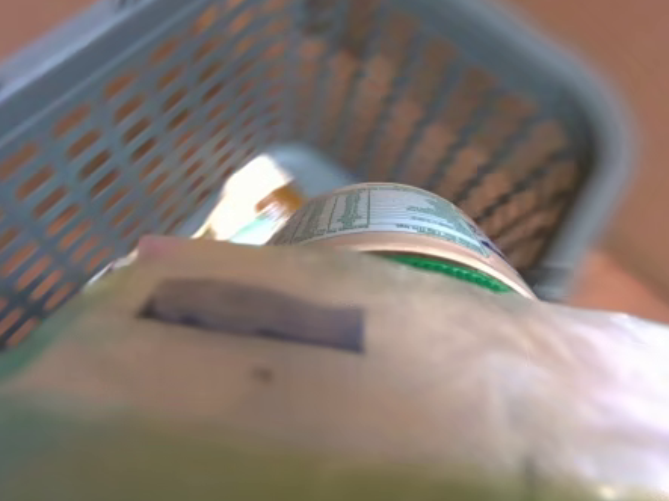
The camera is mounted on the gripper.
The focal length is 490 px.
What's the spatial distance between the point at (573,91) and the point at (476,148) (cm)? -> 10.1
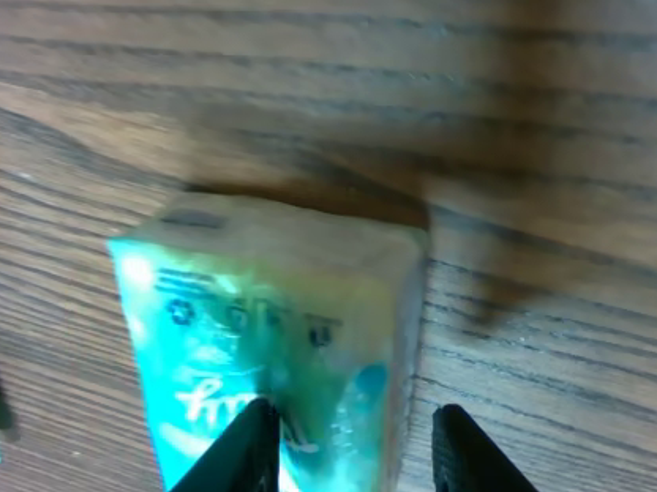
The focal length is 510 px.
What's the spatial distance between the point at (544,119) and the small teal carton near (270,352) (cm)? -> 5.9
